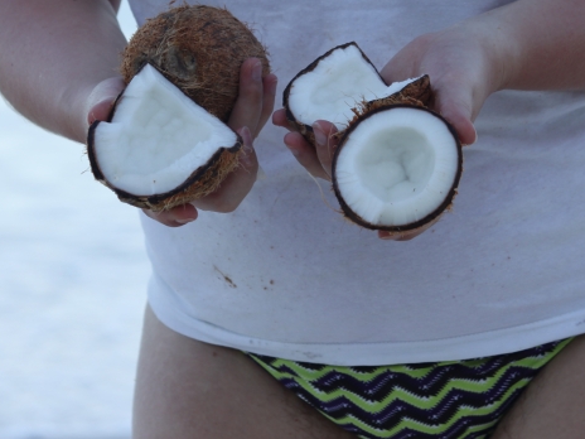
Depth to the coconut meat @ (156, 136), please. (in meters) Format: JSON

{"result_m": 1.034}

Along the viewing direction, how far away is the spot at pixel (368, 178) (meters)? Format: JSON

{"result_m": 0.963}

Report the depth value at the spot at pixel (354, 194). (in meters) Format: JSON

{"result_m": 0.946}

